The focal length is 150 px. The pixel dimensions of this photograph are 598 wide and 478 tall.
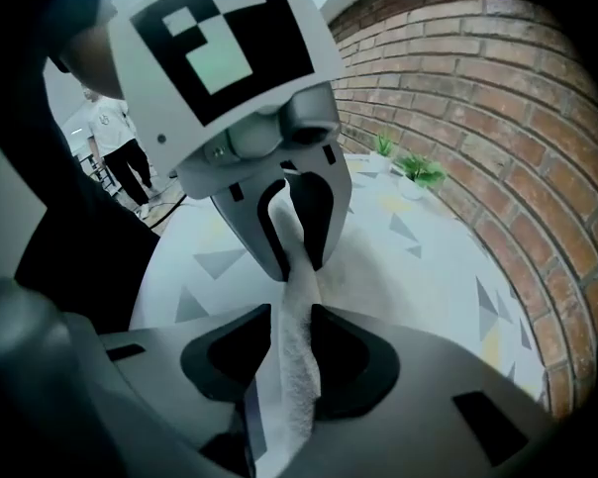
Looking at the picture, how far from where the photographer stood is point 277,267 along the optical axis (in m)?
0.132

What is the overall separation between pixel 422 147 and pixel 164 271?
60.4 cm

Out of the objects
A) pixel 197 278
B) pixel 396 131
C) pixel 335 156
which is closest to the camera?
pixel 335 156

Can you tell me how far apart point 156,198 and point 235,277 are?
2.438 meters

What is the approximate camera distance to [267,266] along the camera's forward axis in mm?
128

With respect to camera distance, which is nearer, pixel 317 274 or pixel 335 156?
pixel 335 156

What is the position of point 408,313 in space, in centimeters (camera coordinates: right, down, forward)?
(12.0, 8.1, 13.4)

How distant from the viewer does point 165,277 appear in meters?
0.150

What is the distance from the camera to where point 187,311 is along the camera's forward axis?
12.8 centimetres

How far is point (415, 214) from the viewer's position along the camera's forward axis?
9.90 inches

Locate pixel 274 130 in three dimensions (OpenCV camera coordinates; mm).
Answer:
(-14, -66, 78)

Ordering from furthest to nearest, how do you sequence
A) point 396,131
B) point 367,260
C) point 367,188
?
1. point 396,131
2. point 367,188
3. point 367,260

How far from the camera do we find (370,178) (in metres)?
0.339

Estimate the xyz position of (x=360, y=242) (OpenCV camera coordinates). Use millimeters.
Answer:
(86, 6, 200)

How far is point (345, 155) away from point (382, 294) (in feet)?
1.481

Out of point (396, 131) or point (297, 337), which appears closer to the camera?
point (297, 337)

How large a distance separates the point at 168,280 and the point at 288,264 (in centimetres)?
15.5

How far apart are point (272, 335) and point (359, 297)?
0.316ft

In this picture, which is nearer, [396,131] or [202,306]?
[202,306]

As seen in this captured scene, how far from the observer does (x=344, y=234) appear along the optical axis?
0.693 feet

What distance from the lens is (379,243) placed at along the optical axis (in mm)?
200

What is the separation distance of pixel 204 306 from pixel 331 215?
15.7cm

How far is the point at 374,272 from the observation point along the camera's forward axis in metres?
0.169
